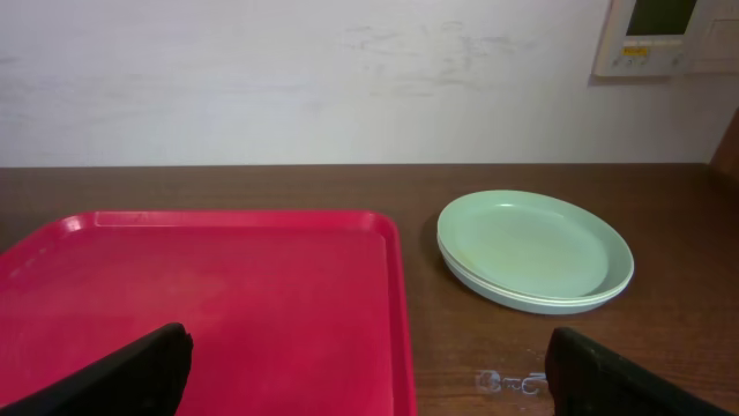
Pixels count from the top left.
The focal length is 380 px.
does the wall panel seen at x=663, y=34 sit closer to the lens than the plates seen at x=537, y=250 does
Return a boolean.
false
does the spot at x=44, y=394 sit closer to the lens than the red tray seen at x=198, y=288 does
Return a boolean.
true
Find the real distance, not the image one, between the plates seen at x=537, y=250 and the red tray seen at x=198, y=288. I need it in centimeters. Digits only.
35
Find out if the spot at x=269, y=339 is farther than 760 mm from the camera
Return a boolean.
false
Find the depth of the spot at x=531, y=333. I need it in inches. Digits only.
12
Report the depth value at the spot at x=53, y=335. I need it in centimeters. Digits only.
31
